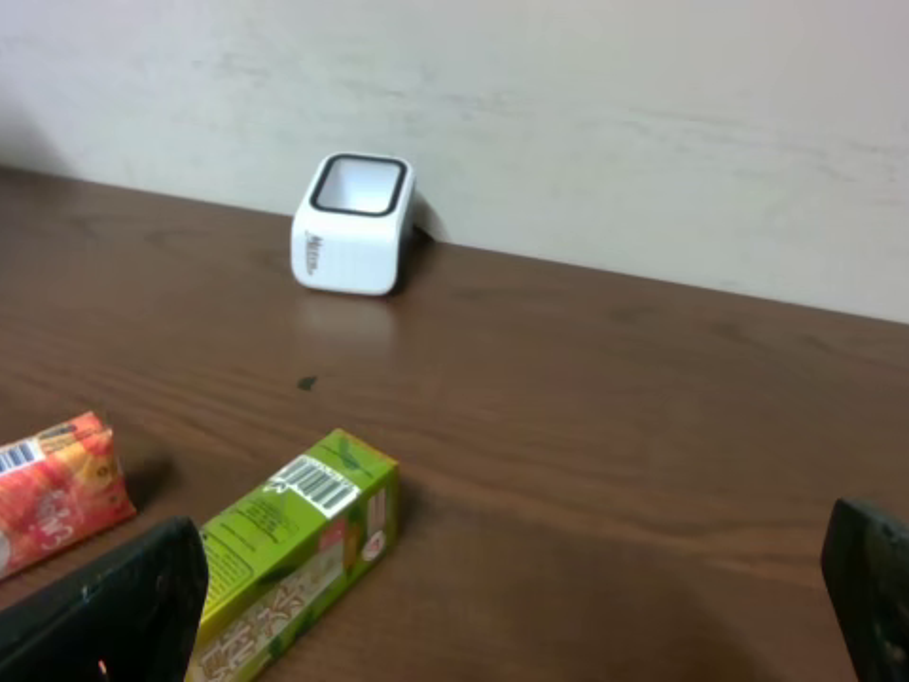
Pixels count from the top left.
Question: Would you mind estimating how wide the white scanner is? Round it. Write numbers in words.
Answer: Nine centimetres

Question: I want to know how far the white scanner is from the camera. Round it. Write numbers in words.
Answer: Forty-nine centimetres

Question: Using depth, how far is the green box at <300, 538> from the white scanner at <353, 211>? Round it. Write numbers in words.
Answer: Thirty-two centimetres

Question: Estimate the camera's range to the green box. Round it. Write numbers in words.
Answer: Twenty-two centimetres

